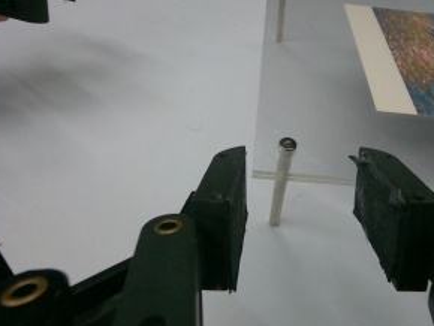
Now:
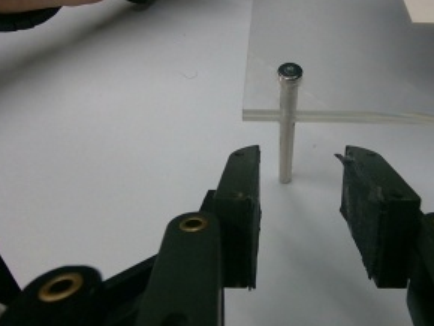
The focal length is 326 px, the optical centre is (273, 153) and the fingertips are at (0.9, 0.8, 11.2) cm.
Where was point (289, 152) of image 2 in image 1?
[280, 201]
